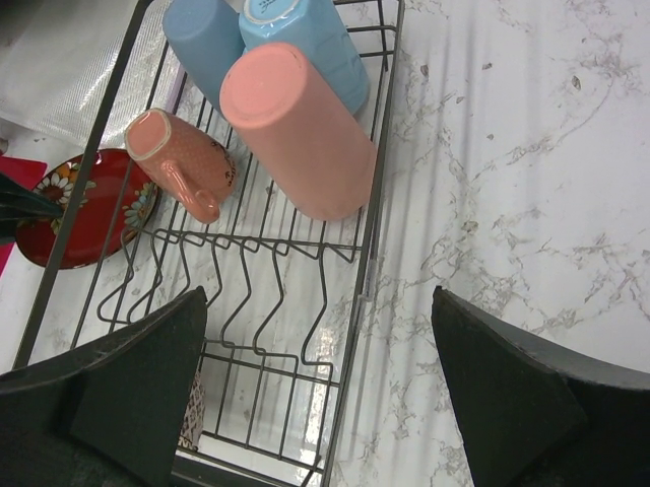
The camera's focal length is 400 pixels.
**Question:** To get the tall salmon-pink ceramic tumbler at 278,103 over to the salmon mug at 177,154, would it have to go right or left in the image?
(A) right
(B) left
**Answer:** (B) left

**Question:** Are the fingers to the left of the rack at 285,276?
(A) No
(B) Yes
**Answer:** (A) No

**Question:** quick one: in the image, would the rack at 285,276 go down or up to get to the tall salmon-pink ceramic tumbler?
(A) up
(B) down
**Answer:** (A) up

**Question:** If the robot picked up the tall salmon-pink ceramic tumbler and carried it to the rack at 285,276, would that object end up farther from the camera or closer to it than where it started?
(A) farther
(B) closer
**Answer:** (A) farther

